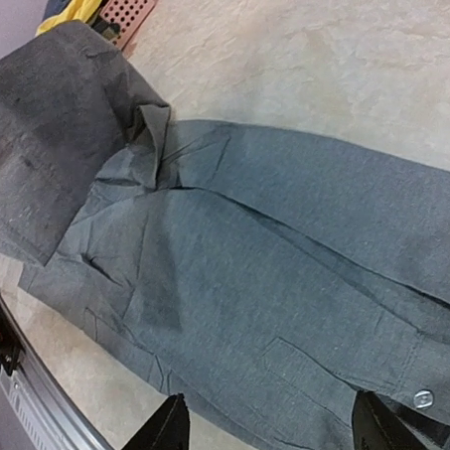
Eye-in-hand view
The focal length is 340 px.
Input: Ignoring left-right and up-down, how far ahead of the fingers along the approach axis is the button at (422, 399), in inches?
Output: 2.2 in
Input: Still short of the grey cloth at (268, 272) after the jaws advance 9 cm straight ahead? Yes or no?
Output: yes
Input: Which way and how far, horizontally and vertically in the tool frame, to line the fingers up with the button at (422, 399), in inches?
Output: 3.7 in right / 3.1 in down
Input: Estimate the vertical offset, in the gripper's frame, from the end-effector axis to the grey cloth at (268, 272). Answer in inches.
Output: 1.7 in down
